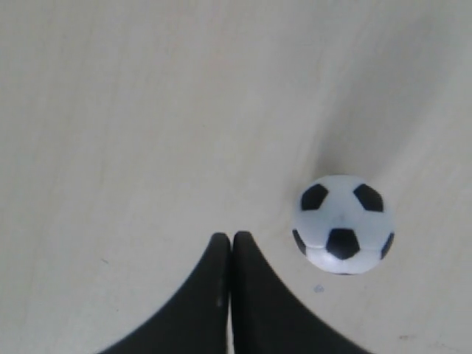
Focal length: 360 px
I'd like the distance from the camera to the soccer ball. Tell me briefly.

Close to 0.112 metres.

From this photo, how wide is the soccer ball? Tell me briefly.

Something like 0.032 metres.

